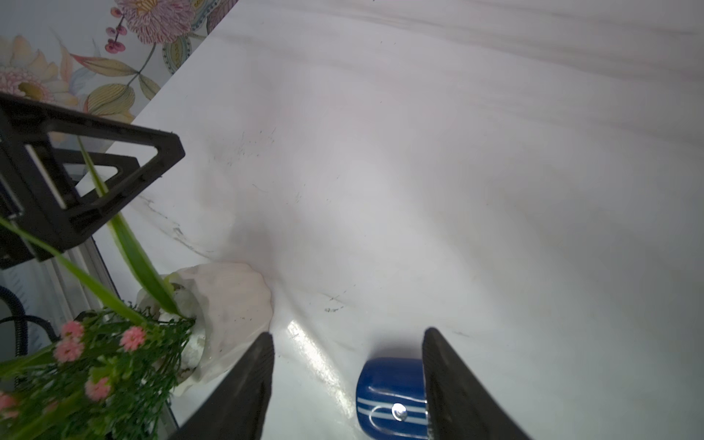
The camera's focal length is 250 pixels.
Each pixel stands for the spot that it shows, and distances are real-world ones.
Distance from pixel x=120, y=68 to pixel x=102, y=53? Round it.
~2cm
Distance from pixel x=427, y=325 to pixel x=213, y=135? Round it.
~30cm
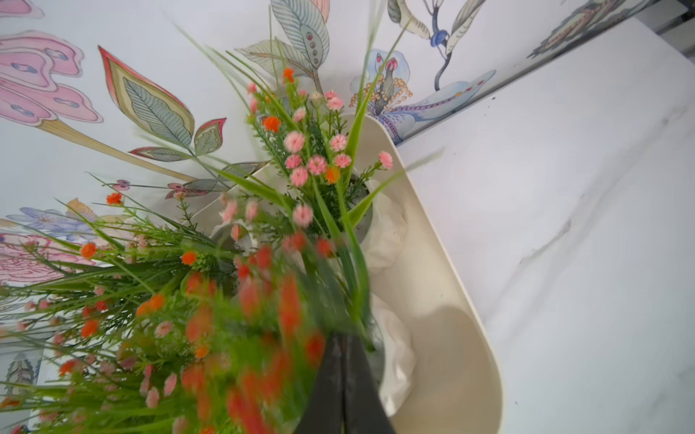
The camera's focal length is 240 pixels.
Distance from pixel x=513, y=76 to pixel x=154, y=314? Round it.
~36cm
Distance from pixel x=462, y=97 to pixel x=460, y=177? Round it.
~9cm
